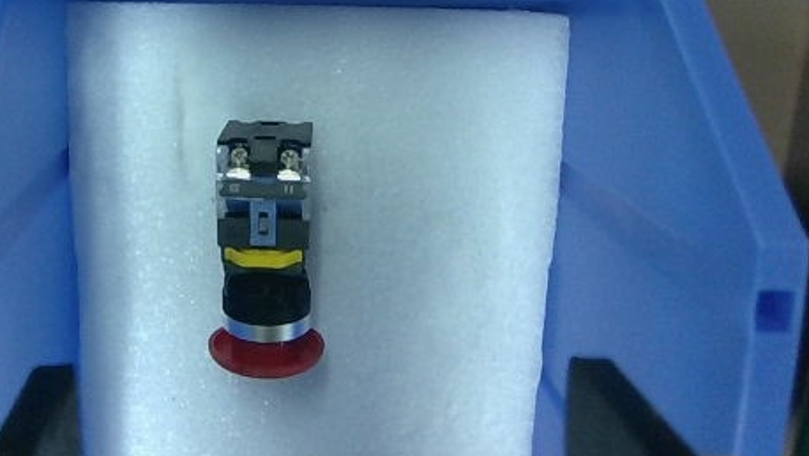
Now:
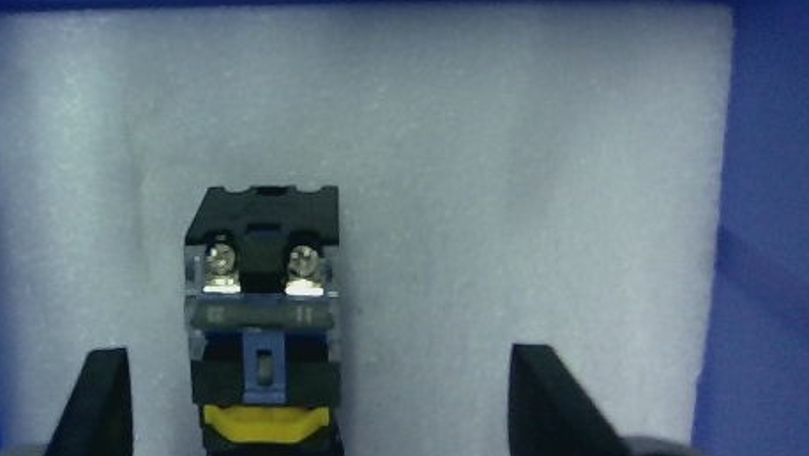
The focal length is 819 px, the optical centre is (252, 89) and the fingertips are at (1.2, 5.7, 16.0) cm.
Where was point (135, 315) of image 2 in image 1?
[176, 206]
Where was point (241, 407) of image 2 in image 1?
[248, 249]
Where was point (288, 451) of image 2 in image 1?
[276, 274]
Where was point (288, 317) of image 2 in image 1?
[279, 191]
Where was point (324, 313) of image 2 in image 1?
[300, 189]
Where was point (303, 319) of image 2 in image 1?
[288, 192]
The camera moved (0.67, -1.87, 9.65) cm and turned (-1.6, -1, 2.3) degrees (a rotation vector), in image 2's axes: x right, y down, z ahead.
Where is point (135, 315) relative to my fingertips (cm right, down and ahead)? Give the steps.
Match in image 1: (176, 206)
Lens distortion: small
Without the rotation = (176, 206) rotated by (1.6, 1, -2.3) degrees = (195, 185)
Shift in y = 185 − 315 = -130 px
Pixels from centre = 185 − 89 = 96 px
Depth = (focal length × move down − pixels from centre × move ahead) ÷ shift = (819 × (-1.87) − 96 × 9.65) ÷ (-130) = (-1531.53 − 926.4) ÷ (-130) = -2457.93 ÷ (-130) = 18.9 cm
Right of the camera = (x − centre x) × depth ÷ focal length = (135 − 252) × 18.9 ÷ 819 = -2.7 cm
Down from the camera = (y − centre y) × depth ÷ focal length = (315 − 89) × 18.9 ÷ 819 = 5.2 cm
From the fingertips = (right, down, depth) − fingertips = (-2.7, 5.2, 18.9) − (1.2, 5.7, 16.0) = (-3.9, -0.5, 2.9) cm
Between the fingers? no
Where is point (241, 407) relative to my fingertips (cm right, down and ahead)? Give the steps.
Match in image 1: (248, 249)
Lens distortion: small
Without the rotation = (248, 249) rotated by (1.6, 1, -2.3) degrees = (268, 225)
Shift in y = 225 − 407 = -182 px
Pixels from centre = 225 − 89 = 136 px
Depth = (focal length × move down − pixels from centre × move ahead) ÷ shift = (819 × (-1.87) − 136 × 9.65) ÷ (-182) = (-1531.53 − 1312.4) ÷ (-182) = -2843.93 ÷ (-182) = 15.6 cm
Right of the camera = (x − centre x) × depth ÷ focal length = (241 − 252) × 15.6 ÷ 819 = -0.2 cm
Down from the camera = (y − centre y) × depth ÷ focal length = (407 − 89) × 15.6 ÷ 819 = 6.1 cm
From the fingertips = (right, down, depth) − fingertips = (-0.2, 6.1, 15.6) − (1.2, 5.7, 16.0) = (-1.4, 0.4, -0.4) cm
Between the fingers? yes
